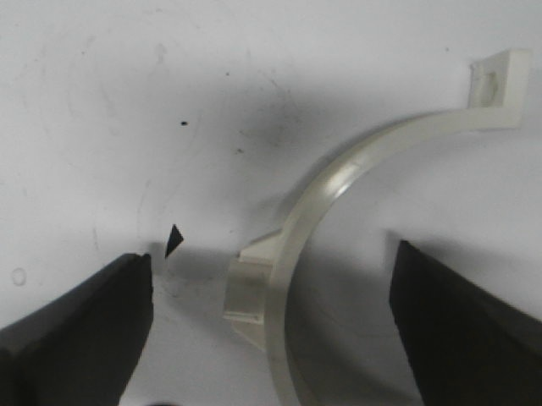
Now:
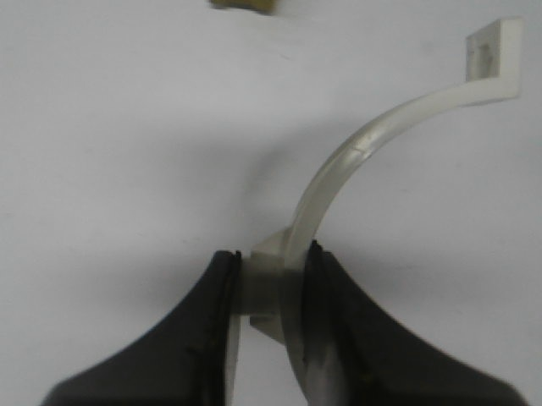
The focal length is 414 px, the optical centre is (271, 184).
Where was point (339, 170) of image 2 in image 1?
moved
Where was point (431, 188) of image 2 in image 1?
out of view
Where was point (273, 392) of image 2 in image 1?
out of view
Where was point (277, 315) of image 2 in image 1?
moved
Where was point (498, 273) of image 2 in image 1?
out of view
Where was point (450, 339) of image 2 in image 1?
out of view
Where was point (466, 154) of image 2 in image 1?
out of view
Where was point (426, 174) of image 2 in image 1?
out of view
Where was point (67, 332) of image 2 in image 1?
out of view
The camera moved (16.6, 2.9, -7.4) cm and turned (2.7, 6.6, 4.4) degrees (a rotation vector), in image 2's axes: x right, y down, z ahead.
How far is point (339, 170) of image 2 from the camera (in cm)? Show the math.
Same point in image 1: it moved, so can't triangulate
Estimated depth ≈ 12.1 cm
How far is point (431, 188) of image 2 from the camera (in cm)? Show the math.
Same point in image 1: out of view, so can't triangulate
Estimated depth ≈ 23.5 cm
